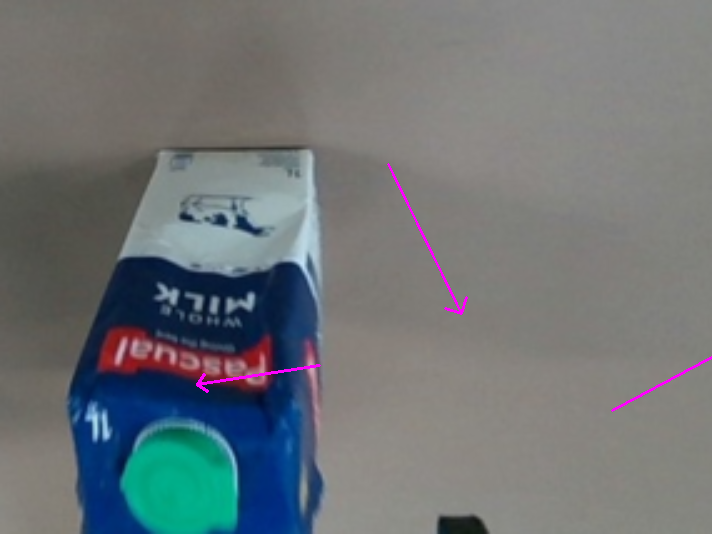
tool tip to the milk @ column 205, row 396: 89 mm.
